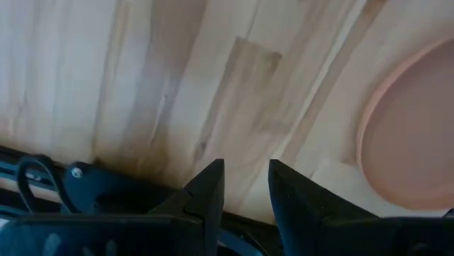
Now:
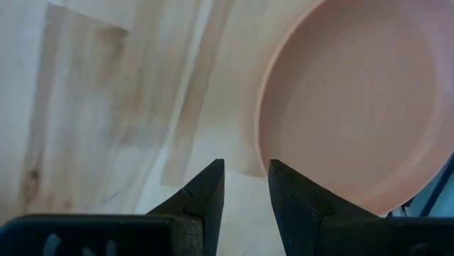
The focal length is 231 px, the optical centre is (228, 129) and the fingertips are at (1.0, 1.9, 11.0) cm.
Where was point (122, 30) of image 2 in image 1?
[279, 54]
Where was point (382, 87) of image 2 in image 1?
out of view
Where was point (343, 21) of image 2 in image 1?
out of view
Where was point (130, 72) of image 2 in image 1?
[277, 83]
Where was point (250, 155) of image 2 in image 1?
[350, 148]
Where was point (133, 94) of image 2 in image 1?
[275, 98]
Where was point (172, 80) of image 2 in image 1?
[304, 90]
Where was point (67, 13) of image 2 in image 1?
[245, 43]
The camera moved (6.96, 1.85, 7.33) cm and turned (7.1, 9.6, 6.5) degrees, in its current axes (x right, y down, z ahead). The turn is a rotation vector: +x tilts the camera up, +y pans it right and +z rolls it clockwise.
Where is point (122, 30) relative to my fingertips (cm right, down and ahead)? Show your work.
Match in image 1: (279, 54)
Lens distortion: small
Without the rotation = (279, 54) rotated by (-7.1, -9.6, -6.5) degrees = (232, 83)
Shift in x = 232 − 122 = 110 px
Pixels from centre = 232 − 228 = 4 px
Depth = (focal length × move right − pixels from centre × move ahead) / shift = (231 × 6.96 − 4 × 7.33) / 110 = (1607.76 − 29.32) / 110 = 1578.44 / 110 = 14.3 cm
Right of the camera ≈ -6.7 cm
Down from the camera ≈ -6.3 cm
Offset = (right, down, depth) − fingertips = (-6.7, -6.3, 14.3) − (1.0, 1.9, 11.0) = (-7.7, -8.2, 3.3) cm
Between the fingers? no
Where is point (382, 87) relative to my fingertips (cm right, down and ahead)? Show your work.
Match in image 1: out of view, so can't triangulate
Depth ≈ 19.5 cm
Right of the camera ≈ 13.2 cm
Down from the camera ≈ -3.6 cm
Offset = (right, down, depth) − fingertips = (13.2, -3.6, 19.5) − (1.0, 1.9, 11.0) = (12.2, -5.5, 8.5) cm
Between the fingers? no
